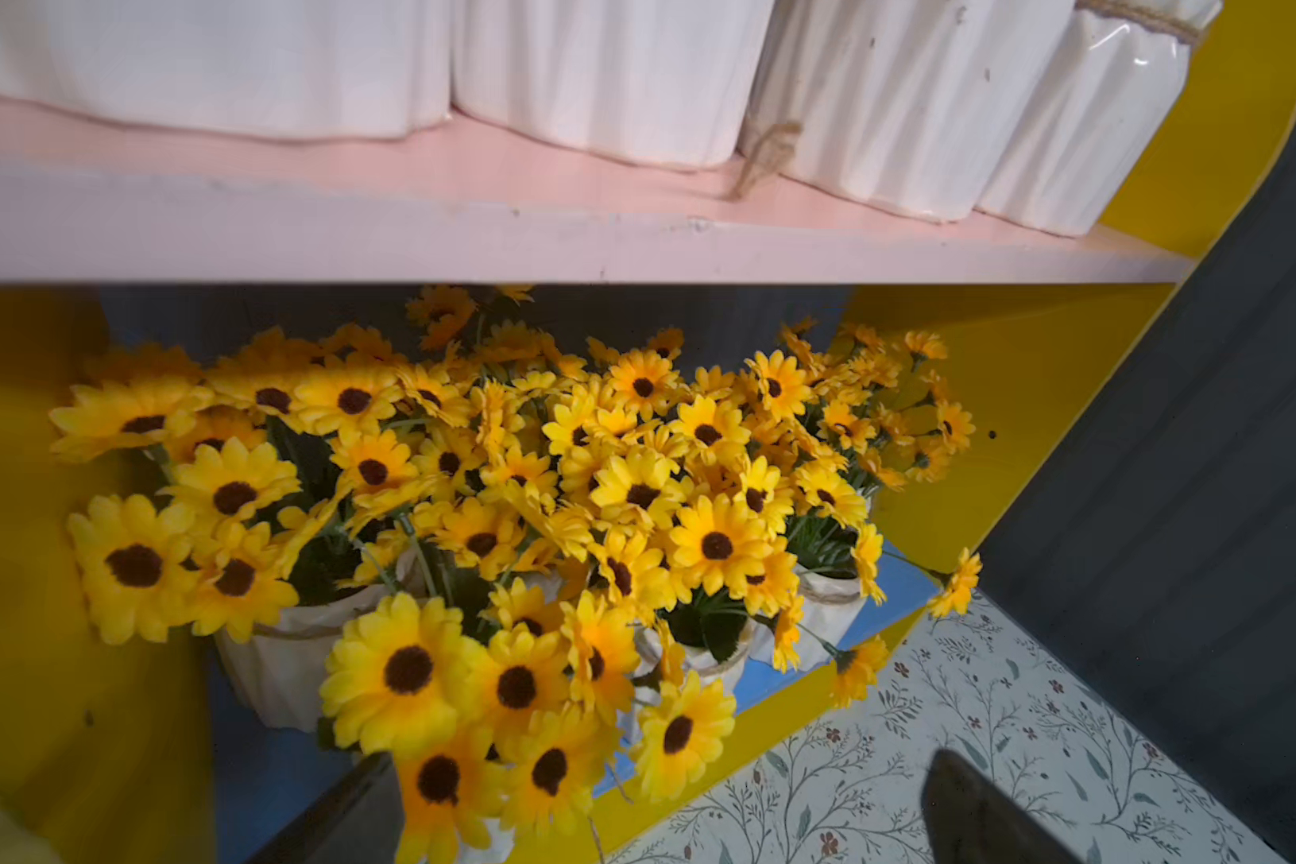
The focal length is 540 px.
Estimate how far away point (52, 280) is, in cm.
6.1
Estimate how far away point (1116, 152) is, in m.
0.209
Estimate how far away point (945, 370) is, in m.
0.424
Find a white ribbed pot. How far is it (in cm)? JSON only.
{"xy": [900, 78], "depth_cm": 14.6}
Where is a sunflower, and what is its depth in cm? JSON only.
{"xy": [132, 544], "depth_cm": 14.7}
